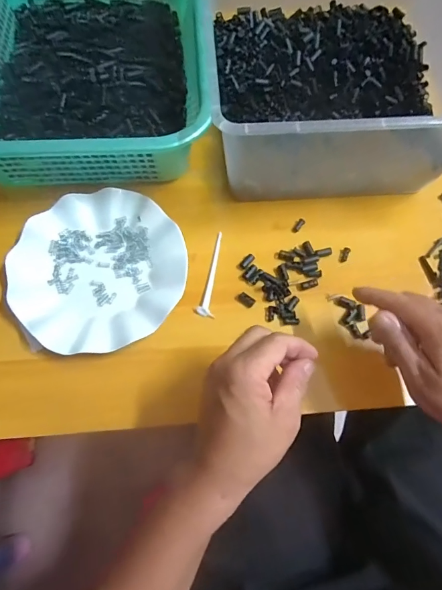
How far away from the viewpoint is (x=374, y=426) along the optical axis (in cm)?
47.4

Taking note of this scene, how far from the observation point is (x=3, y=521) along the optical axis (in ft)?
2.486

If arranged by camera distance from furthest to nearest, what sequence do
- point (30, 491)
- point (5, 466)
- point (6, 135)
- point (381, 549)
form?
1. point (30, 491)
2. point (5, 466)
3. point (6, 135)
4. point (381, 549)

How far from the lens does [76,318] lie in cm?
40.0

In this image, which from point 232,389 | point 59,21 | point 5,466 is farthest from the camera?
point 5,466

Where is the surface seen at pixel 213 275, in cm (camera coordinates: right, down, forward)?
(-0.9, -2.2, 42.9)

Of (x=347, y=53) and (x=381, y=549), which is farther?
(x=347, y=53)

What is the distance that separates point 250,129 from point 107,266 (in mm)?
212

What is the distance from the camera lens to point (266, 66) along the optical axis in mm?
489

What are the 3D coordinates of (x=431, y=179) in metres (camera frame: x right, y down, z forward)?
(0.262, -0.144, 0.476)

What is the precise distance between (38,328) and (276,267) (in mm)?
259

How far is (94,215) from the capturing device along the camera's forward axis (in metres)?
0.438

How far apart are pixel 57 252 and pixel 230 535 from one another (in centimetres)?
35.2

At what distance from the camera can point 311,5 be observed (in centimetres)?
49.9

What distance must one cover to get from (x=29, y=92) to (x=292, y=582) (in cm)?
63.9

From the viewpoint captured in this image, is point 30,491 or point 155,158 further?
point 30,491

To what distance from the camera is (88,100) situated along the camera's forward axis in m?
0.456

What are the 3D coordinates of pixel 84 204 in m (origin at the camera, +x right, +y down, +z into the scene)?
(-0.155, -0.102, 0.434)

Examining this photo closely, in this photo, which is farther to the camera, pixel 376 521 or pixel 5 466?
pixel 5 466

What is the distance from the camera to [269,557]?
15.34 inches

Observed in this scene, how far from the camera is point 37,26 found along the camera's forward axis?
0.538 m

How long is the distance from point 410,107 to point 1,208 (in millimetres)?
510

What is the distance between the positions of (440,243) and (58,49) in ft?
1.800
